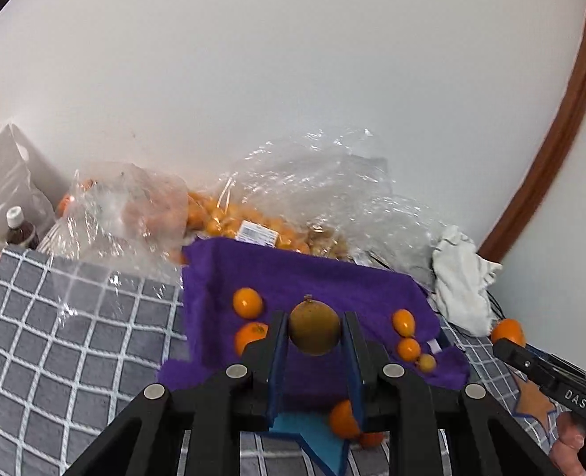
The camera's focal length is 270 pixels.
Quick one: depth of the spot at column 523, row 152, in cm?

about 48.5 cm

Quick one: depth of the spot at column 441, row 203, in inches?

about 21.5 in

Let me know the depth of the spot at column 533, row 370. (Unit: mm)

about 131 mm

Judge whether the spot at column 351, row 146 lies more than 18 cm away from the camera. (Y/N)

Y

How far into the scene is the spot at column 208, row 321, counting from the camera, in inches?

about 9.7 in

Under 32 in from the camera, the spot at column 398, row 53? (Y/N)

Y

